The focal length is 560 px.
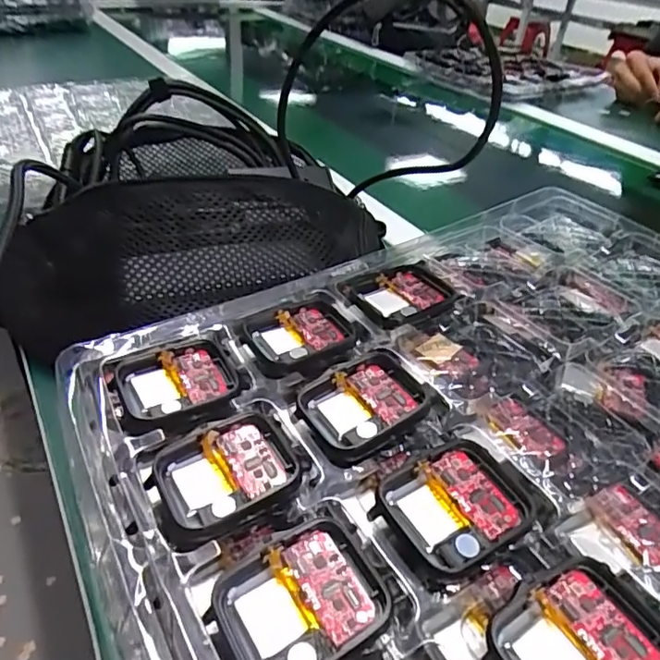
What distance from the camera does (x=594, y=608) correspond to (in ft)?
0.508

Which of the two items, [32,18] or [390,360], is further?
[32,18]

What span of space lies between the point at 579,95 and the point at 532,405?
37.31 inches

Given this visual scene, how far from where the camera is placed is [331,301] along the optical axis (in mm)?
266

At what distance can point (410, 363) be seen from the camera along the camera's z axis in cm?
23.4

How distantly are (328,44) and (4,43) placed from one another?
663 mm

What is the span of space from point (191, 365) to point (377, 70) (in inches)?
44.51

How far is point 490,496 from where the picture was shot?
182 millimetres

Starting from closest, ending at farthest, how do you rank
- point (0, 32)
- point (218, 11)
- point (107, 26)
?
1. point (0, 32)
2. point (107, 26)
3. point (218, 11)

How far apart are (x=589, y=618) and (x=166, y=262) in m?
0.266

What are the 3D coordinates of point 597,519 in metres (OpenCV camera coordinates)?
(0.088, 0.063, 0.185)

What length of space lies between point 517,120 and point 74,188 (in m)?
0.801

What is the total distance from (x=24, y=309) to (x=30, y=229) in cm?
5.5

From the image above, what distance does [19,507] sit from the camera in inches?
42.24

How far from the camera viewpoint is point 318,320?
0.257m

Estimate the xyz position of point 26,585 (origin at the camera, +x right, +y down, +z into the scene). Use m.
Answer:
(-0.520, 0.438, 0.960)

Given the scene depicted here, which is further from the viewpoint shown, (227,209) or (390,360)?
(227,209)

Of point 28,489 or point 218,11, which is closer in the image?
point 28,489

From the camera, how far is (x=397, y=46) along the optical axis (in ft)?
3.976

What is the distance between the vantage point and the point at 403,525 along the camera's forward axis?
17.5cm

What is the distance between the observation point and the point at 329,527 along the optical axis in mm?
170

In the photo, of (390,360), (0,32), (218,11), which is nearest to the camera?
(390,360)

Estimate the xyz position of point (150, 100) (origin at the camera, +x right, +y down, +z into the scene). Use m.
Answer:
(-0.148, -0.190, 0.462)
